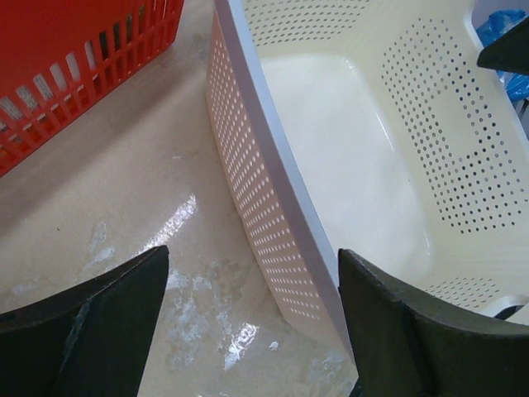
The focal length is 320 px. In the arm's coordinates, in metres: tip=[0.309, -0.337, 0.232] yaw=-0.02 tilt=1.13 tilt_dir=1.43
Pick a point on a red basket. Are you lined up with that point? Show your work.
Red basket: pixel (69, 51)
Spot straight below the gripper: (210, 275)
Error right in the image ≈ -0.128 m
Error up in the image ≈ 0.160 m
Image right, in the arm's axes = (cos(yaw), sin(yaw)) = (cos(-0.02), sin(-0.02)) = (1.000, -0.020)
Image up, in the arm's axes = (-sin(yaw), cos(yaw)) = (0.020, 1.000)
Move = error right · image right + error up · image up = -0.128 · (1.000, -0.020) + 0.160 · (0.020, 1.000) = (-0.125, 0.163) m
Target = tip + move = (0.309, -0.337) + (-0.125, 0.163) = (0.184, -0.174) m
Distance to move = √((-0.125)² + 0.163²) = 0.205 m
Lined up (within 0.02 m)? 0.205 ≥ 0.02, so no
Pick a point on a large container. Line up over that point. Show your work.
Large container: pixel (366, 136)
Spot straight below the gripper: (210, 275)
Error right in the image ≈ 0.207 m
Error up in the image ≈ 0.193 m
Image right, in the arm's axes = (cos(yaw), sin(yaw)) = (cos(-0.02), sin(-0.02)) = (1.000, -0.020)
Image up, in the arm's axes = (-sin(yaw), cos(yaw)) = (0.020, 1.000)
Move = error right · image right + error up · image up = 0.207 · (1.000, -0.020) + 0.193 · (0.020, 1.000) = (0.211, 0.189) m
Target = tip + move = (0.309, -0.337) + (0.211, 0.189) = (0.520, -0.148) m
Distance to move = √(0.211² + 0.189²) = 0.283 m
Lined up before the move (within 0.02 m)? 0.283 ≥ 0.02, so no
